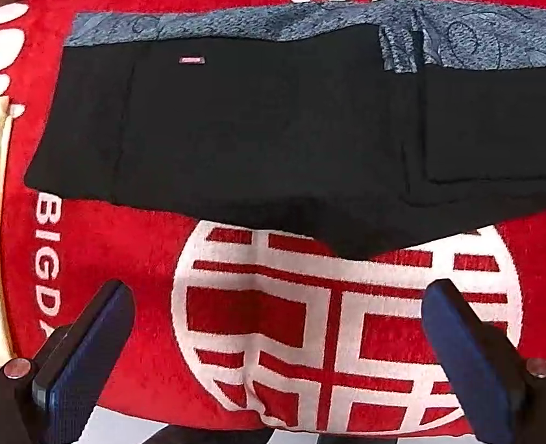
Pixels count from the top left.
> please estimate depth for the spot at (376, 152)
Seen from the camera, the spot at (376, 152) lies at a depth of 30.2 cm.
> What's the straight distance from the patterned blue waistband at (352, 17) over to the black pants at (339, 137)?
The patterned blue waistband at (352, 17) and the black pants at (339, 137) are 10.4 cm apart.
> I'd like the distance from the camera to the black pants at (339, 137).
The black pants at (339, 137) are at a depth of 31.3 cm.
> From the camera's point of view, is the patterned blue waistband at (352, 17) more than 50 cm away? (yes/no)
no
> Check: the spot at (413, 167) nearer than 16 cm to camera? (yes/no)
no
> Does the spot at (187, 131) appear deeper in the image than the spot at (20, 47)? (yes/no)
no
> What is the distance between the camera and the spot at (323, 355)?
By my estimate, the spot at (323, 355) is 33.0 cm from the camera.
> how far apart the spot at (323, 355) and the spot at (413, 167)
distance from the spot at (323, 355) to the spot at (413, 167) is roughly 17.3 cm
